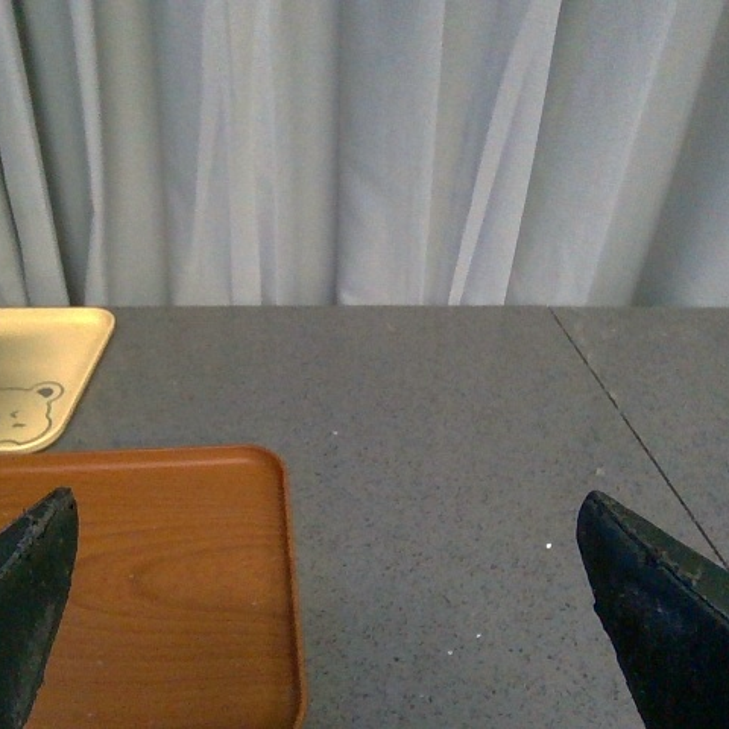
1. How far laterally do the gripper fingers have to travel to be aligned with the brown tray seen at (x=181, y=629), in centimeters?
6.4 left
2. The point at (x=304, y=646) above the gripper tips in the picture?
no
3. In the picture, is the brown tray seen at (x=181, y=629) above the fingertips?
no
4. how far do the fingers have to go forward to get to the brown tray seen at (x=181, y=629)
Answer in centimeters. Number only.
15.0
